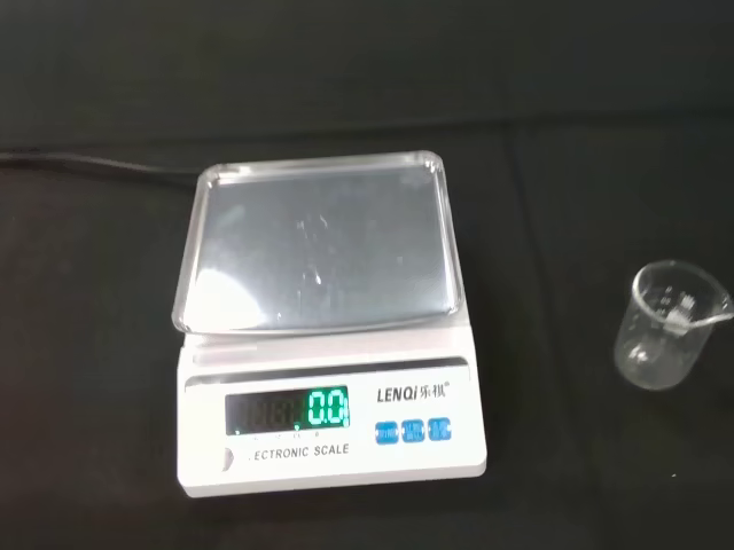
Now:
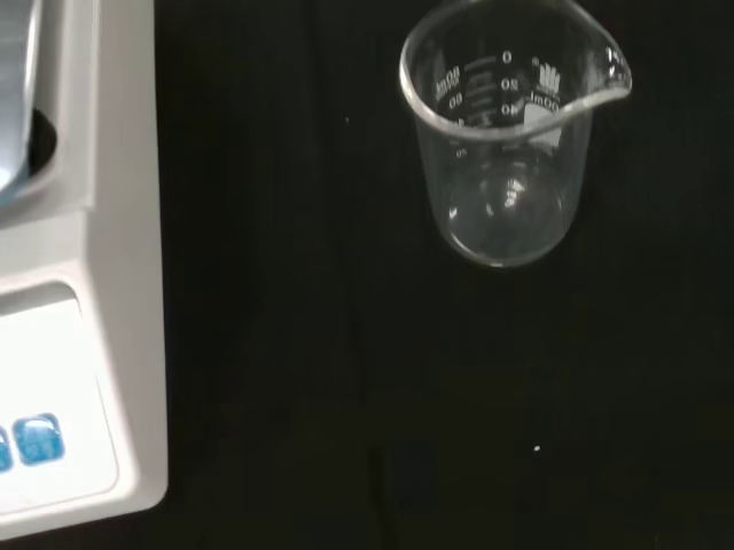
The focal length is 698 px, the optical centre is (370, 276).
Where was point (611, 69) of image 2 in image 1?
[725, 305]
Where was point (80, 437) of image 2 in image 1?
[461, 431]
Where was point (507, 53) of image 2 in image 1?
[669, 287]
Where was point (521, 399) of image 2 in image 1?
[659, 455]
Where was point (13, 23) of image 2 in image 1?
[430, 232]
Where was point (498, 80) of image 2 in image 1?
[660, 298]
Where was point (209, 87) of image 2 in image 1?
[477, 269]
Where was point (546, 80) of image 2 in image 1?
[686, 302]
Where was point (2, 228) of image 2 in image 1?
[433, 328]
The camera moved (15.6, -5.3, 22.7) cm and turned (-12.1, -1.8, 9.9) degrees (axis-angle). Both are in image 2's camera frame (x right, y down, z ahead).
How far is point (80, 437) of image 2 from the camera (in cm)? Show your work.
Same point in image 1: (461, 431)
Lens distortion: small
Without the rotation = (461, 431) rotated by (12.1, 1.8, -9.9) degrees = (494, 263)
Disparity in x = 494 - 80 = 414 px
Pixels from centre = 494 - 370 = 124 px
Depth = (focal length · move right - pixels from centre · move ahead) / disparity = (698 · 15.6 - 124 · 22.7) / 414 = (10888.8 - 2814.8) / 414 = 8074 / 414 = 19.5 cm
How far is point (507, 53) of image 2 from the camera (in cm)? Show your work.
Same point in image 1: (669, 287)
Lens distortion: small
Without the rotation = (669, 287) rotated by (12.1, 1.8, -9.9) degrees = (688, 81)
Disparity in x = 688 - 507 = 181 px
Pixels from centre = 688 - 370 = 318 px
Depth = (focal length · move right - pixels from centre · move ahead) / disparity = (698 · 15.6 - 318 · 22.7) / 181 = (10888.8 - 7218.6) / 181 = 3670.2 / 181 = 20.3 cm
